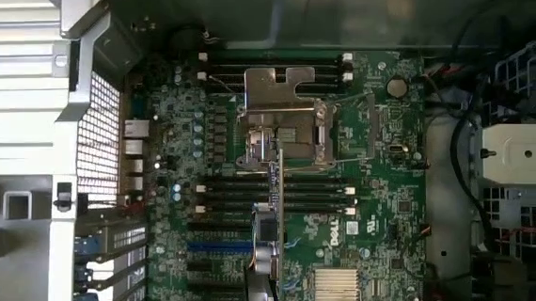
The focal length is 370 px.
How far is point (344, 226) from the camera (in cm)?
37.8
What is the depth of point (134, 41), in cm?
31.8
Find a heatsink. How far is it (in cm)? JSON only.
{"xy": [341, 291], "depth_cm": 36.5}
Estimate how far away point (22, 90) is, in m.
0.418
